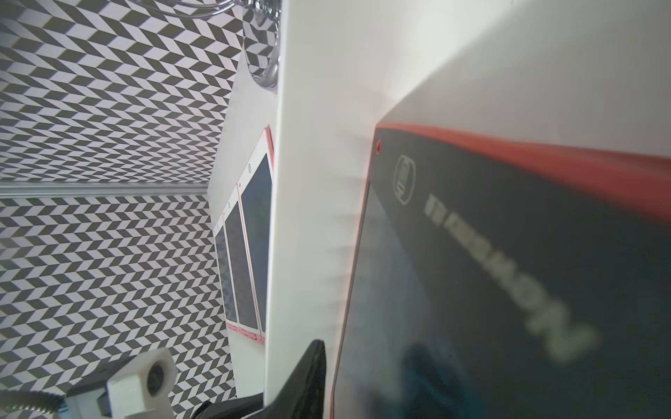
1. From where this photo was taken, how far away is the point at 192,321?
approximately 75.1cm
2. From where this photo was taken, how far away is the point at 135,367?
approximately 17.3cm
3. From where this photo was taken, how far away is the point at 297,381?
approximately 7.1cm
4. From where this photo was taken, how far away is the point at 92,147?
approximately 55.7cm
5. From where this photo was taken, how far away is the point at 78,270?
approximately 63.7cm
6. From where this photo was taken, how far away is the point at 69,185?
approximately 65.3cm
